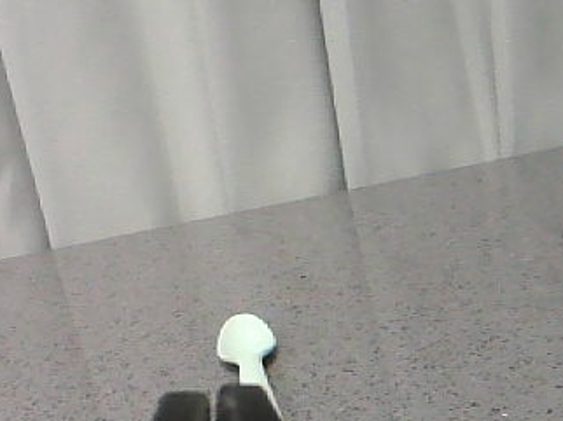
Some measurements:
Query: Range to point [168, 376] (centimetres)? No need to be exact. Say it as you would aloud.
Result: Forty-eight centimetres
Query: Camera distance of the spoon at [243, 345] (centimetres)? No need to be exact. Say it as you would aloud.
Result: Forty-seven centimetres
Query: Point [499, 357] further away than point [392, 88]?
Result: No
Query: What's the z-distance of point [312, 207] from the camera (centimetres)? No need to be exact. Say it as you would aloud.
Result: Seventy-five centimetres
Query: From this vantage point, how far off is point [219, 63] (centimetres)? No need to be exact. Say it as you would aloud.
Result: Seventy-five centimetres
Query: Using depth, how far is point [322, 210] from the spoon at [243, 345] (centimetres)? No need to be exact. Say it as you would aloud.
Result: Twenty-seven centimetres
